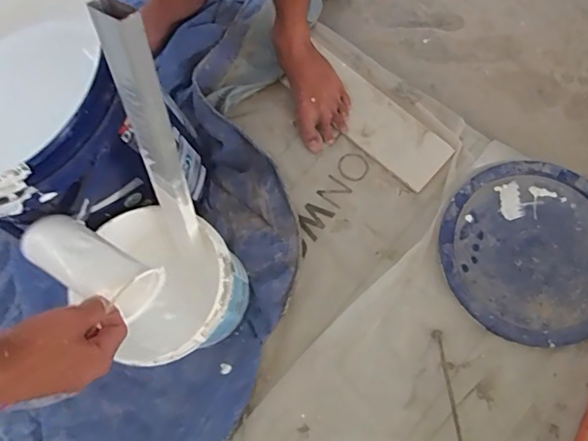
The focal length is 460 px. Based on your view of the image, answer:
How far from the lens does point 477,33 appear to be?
90.2 centimetres

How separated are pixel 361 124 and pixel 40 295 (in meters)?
0.610

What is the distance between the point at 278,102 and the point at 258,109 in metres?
0.041

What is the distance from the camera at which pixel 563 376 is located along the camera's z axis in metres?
0.666

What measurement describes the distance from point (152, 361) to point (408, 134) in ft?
1.767

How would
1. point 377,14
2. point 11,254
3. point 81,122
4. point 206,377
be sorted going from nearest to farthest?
point 81,122 → point 206,377 → point 11,254 → point 377,14

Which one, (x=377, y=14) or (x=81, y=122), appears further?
(x=377, y=14)

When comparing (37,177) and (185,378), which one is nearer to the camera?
(37,177)

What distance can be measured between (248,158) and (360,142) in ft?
0.651

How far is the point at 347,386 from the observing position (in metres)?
0.724

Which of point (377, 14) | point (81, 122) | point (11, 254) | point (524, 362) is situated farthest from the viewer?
point (377, 14)

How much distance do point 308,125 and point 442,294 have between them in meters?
0.375

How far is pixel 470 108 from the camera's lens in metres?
0.865

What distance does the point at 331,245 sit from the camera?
792 millimetres

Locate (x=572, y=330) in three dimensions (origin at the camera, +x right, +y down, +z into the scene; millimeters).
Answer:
(428, 169, 667)

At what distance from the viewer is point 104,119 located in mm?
532

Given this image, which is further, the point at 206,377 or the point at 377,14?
the point at 377,14

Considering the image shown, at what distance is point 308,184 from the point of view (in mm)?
826

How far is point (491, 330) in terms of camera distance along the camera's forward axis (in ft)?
2.253

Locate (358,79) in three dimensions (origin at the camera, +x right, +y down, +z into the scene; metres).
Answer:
(0.121, -0.262, 0.847)

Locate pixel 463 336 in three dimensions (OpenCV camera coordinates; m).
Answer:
(0.270, 0.184, 0.710)

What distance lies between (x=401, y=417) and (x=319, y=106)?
53.4cm

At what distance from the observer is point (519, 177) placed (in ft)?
2.478
